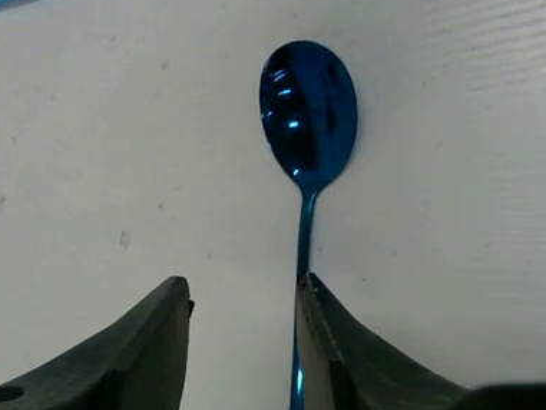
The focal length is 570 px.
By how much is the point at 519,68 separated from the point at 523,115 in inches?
0.63

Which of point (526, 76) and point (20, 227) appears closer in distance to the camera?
point (526, 76)

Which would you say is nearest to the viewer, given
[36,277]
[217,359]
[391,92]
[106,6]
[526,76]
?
[526,76]

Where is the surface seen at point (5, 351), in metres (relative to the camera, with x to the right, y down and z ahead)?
(-0.148, 0.081, 0.307)

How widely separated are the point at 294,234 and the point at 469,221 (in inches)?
2.64

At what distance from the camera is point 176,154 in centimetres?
25.4

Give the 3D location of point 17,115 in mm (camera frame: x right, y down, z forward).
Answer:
(-136, -48, 299)

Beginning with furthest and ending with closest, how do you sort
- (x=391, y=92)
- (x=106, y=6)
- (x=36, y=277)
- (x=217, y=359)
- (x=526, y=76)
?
(x=36, y=277) > (x=106, y=6) > (x=217, y=359) > (x=391, y=92) > (x=526, y=76)

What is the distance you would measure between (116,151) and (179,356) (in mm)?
164

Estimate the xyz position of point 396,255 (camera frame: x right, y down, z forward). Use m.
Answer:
(0.046, 0.019, 0.211)

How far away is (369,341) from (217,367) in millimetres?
163

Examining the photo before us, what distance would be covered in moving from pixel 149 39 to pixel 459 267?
0.549 ft

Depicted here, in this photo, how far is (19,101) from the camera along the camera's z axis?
0.298 metres

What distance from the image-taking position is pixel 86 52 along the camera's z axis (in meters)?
0.276

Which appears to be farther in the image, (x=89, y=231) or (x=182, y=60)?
(x=89, y=231)

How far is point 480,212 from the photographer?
19.8 centimetres

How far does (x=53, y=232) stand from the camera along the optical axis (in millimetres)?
289

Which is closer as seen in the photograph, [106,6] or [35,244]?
[106,6]

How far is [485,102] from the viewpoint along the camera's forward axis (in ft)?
0.645

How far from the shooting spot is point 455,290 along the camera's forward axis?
201mm

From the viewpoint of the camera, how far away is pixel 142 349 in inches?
3.65

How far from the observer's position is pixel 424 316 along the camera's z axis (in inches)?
8.12

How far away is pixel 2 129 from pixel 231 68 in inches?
5.74
